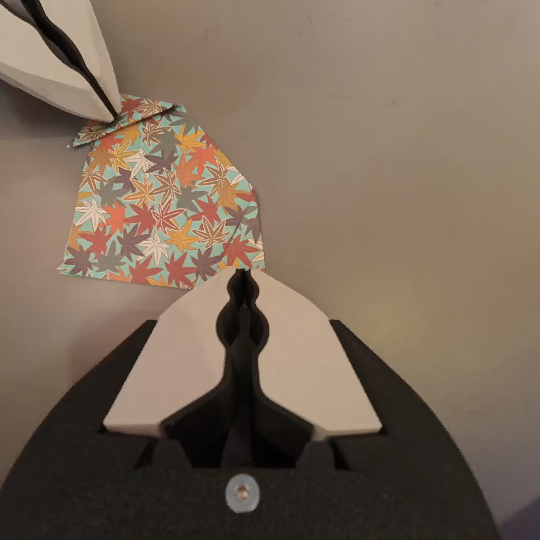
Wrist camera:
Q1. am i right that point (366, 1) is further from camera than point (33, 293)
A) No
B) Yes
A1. B

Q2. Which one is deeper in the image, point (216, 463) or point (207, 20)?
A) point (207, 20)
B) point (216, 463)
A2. A

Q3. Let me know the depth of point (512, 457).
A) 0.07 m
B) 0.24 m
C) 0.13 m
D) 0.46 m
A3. C

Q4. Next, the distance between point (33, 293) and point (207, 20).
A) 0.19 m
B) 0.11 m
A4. A

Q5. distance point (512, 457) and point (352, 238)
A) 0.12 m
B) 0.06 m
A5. A

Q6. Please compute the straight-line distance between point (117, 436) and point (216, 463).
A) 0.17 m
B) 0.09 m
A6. B

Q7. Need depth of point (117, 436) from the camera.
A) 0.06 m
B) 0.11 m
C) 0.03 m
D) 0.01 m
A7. A

